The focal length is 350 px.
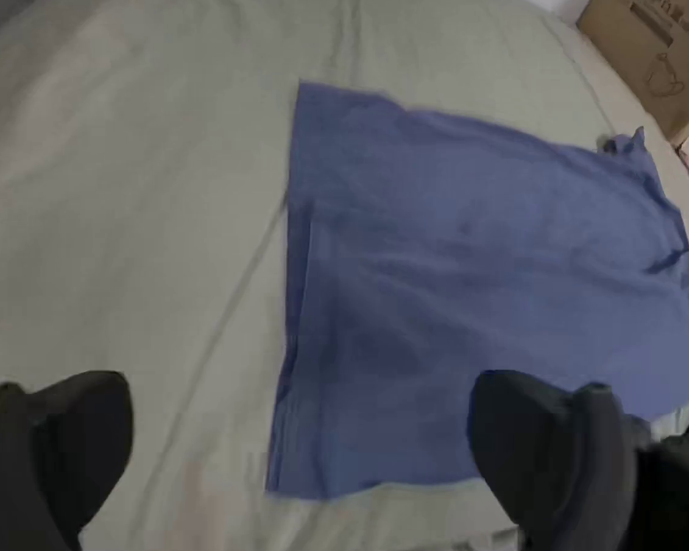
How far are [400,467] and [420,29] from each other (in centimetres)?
54.0

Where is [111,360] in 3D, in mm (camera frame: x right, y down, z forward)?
(-135, 56, 172)

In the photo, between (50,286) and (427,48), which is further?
(427,48)

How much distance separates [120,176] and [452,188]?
27.5 cm

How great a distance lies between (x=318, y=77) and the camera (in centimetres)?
31.3

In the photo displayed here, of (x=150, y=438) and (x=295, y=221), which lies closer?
(x=150, y=438)

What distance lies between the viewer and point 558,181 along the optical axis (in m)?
0.34

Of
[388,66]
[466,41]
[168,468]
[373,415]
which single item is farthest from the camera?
[466,41]

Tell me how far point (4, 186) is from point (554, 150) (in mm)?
585

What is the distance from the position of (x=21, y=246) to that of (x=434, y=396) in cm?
30.5

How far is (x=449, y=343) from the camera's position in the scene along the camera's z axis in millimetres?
230

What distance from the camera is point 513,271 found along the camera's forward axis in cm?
27.1

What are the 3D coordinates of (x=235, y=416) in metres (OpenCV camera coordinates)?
(-0.059, 0.082, 0.181)

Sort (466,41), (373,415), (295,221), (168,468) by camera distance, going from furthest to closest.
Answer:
(466,41), (295,221), (373,415), (168,468)

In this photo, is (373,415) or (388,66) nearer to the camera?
(373,415)

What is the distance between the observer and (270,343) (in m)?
0.20

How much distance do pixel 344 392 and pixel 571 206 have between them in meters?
0.32

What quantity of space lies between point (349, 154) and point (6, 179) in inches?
11.85

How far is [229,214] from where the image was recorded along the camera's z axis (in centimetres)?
23.0

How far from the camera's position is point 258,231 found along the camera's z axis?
0.23 m

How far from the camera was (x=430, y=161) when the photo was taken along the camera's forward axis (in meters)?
0.30

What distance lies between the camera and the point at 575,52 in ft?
2.12

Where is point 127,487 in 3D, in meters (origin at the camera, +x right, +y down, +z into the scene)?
(-0.113, 0.125, 0.147)
